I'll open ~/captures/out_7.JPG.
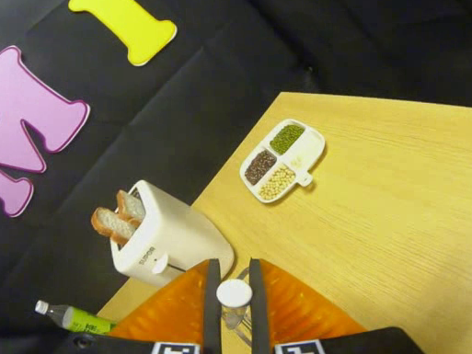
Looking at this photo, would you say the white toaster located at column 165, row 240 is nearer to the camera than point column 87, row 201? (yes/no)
Yes

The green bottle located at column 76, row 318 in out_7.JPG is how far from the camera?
The range from the camera to the green bottle located at column 76, row 318 in out_7.JPG is 0.433 m.

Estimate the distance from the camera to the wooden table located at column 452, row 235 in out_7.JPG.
As far as I can tell, the wooden table located at column 452, row 235 in out_7.JPG is 0.239 m from the camera.

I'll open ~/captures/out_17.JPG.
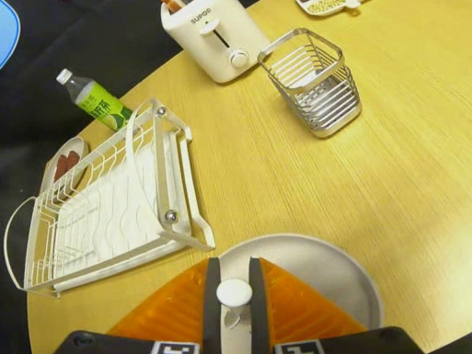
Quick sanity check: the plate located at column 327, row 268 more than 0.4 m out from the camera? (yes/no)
No

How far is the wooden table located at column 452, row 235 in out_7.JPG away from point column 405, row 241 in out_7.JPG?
The real-world distance between the wooden table located at column 452, row 235 in out_7.JPG and point column 405, row 241 in out_7.JPG is approximately 0.053 m.

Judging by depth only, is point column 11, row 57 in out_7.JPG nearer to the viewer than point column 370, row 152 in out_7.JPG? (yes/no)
No

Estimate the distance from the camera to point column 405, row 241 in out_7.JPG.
Point column 405, row 241 in out_7.JPG is at a depth of 0.278 m.

